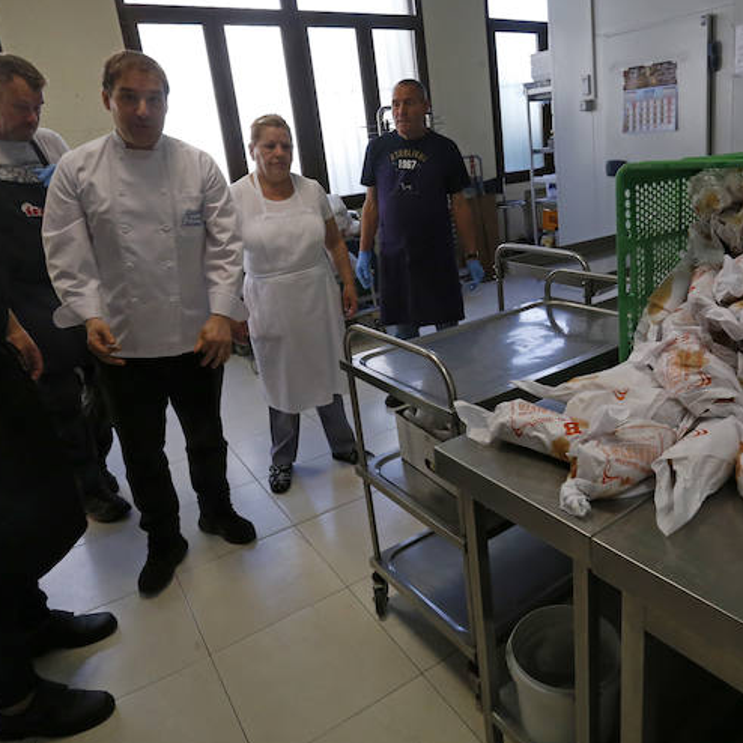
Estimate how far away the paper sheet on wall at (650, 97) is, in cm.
297.5
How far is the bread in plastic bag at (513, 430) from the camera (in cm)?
97.7
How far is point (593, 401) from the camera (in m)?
0.950
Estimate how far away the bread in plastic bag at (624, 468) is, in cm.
83.6
